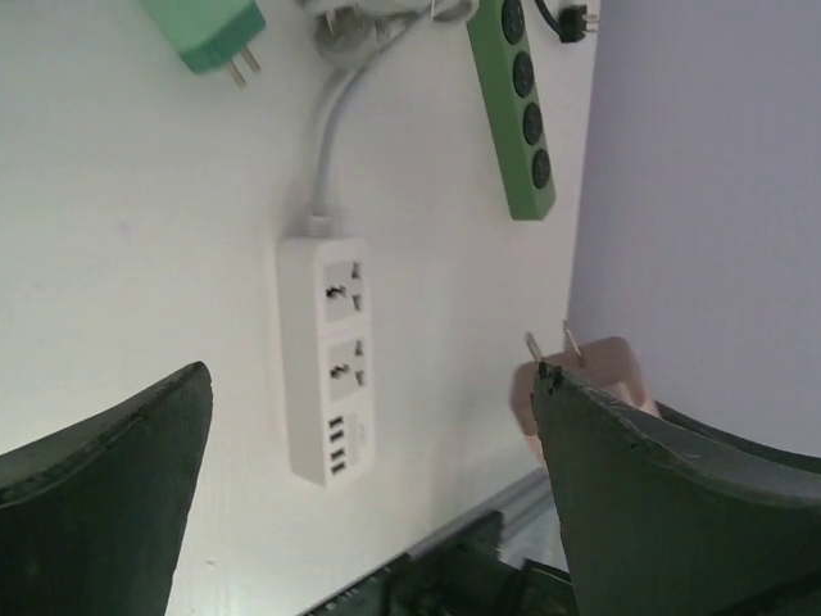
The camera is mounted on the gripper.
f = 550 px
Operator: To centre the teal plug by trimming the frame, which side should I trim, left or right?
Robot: right
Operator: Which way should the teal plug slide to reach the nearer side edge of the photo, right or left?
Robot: left
